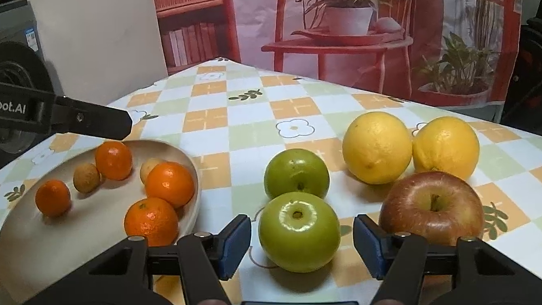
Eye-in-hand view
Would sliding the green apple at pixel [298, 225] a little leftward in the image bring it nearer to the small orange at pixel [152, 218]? yes
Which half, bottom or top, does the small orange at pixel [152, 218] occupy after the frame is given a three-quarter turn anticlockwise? top
